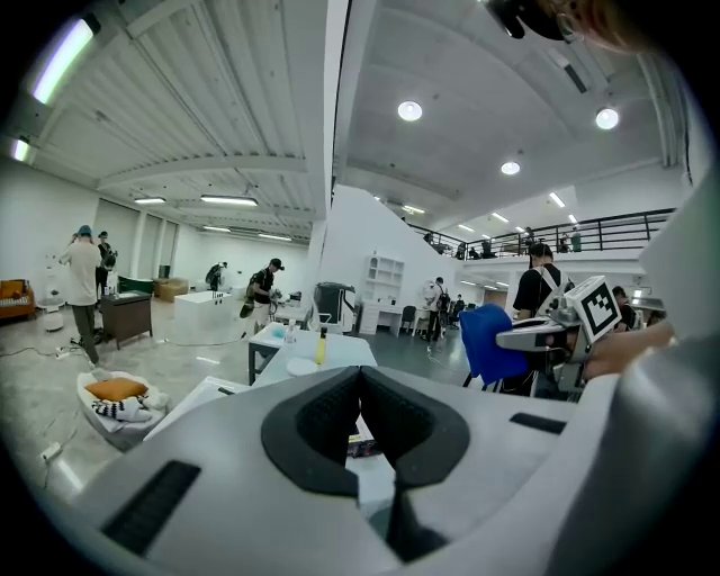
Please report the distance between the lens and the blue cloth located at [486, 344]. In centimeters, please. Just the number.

21.8

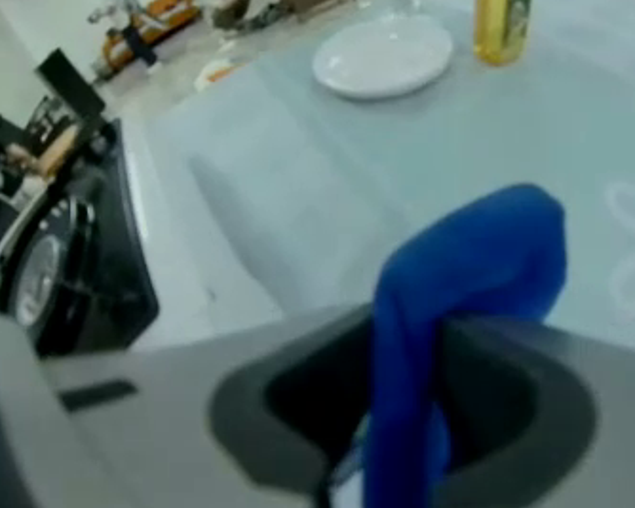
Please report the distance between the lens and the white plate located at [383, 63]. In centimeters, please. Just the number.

22.3

